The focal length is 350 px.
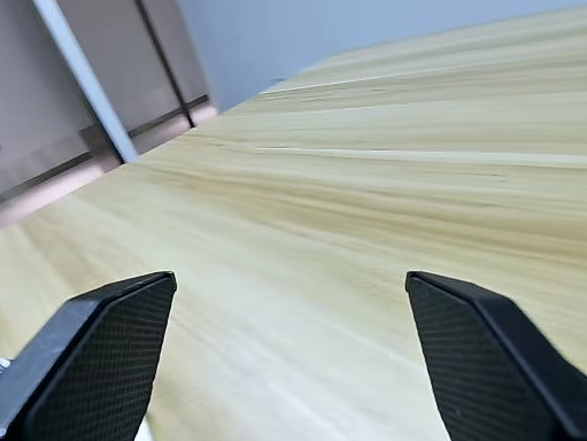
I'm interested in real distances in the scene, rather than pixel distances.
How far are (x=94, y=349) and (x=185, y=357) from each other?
15.5 centimetres

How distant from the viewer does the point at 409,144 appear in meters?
0.369

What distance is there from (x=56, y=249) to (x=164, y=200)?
0.460 ft

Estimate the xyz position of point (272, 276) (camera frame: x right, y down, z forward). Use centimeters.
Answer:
(-1.5, 4.0, 24.7)

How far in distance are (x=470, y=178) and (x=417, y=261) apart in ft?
0.355

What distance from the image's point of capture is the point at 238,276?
0.854 ft

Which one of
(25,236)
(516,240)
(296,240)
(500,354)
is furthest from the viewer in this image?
(25,236)

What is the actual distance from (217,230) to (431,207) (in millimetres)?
193

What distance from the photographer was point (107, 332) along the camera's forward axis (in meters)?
0.066

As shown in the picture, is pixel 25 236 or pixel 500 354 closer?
pixel 500 354

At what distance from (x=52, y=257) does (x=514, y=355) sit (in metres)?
0.478

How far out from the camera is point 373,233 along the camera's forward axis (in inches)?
10.04

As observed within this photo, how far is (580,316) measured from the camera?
14.9 cm

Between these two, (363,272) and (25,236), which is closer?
(363,272)

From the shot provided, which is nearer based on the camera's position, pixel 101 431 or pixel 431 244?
pixel 101 431

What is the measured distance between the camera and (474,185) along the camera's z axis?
0.885 feet

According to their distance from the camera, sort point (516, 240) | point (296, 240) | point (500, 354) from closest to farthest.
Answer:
point (500, 354) < point (516, 240) < point (296, 240)

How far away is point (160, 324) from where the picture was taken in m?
0.090

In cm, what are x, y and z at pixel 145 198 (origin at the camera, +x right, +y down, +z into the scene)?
(-20.4, -3.0, 48.8)

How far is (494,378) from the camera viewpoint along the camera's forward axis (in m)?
0.059

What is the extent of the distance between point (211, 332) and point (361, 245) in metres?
0.118

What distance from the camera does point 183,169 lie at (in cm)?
54.8

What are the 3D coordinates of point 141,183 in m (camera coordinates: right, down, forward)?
(-0.235, -0.056, 0.553)
